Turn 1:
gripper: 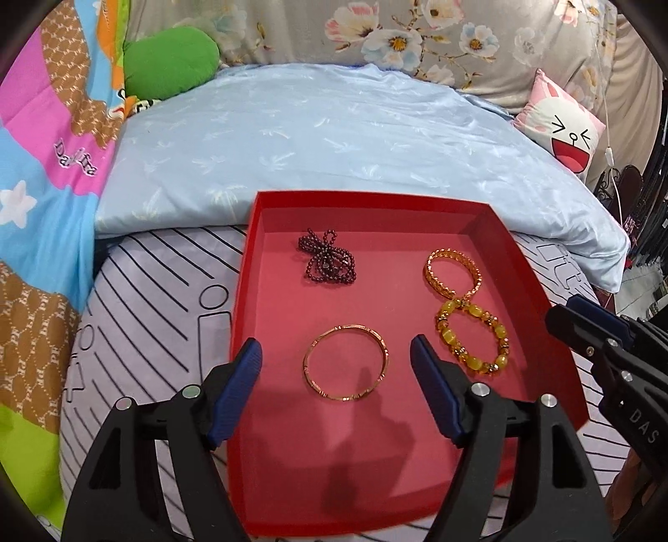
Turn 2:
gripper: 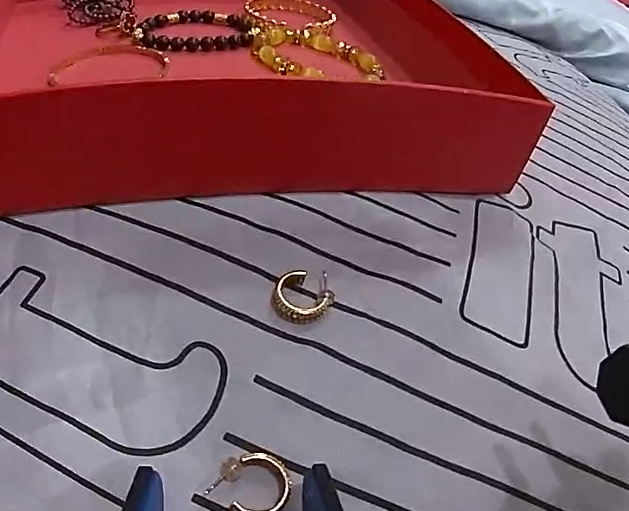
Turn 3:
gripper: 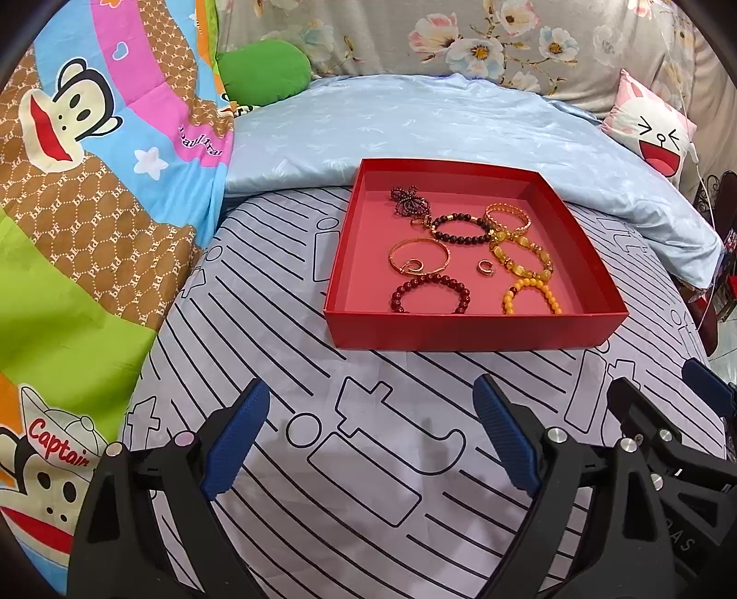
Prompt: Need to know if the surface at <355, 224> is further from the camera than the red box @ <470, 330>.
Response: Yes

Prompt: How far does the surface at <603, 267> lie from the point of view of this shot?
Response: Approx. 7.5 inches

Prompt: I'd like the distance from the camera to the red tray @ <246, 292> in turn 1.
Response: Approx. 6.4 inches

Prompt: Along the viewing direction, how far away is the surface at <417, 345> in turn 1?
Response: Approx. 4.3 inches

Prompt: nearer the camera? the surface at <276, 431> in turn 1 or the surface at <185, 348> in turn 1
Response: The surface at <276, 431> in turn 1

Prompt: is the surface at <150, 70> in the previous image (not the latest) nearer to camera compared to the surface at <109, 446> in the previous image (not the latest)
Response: No

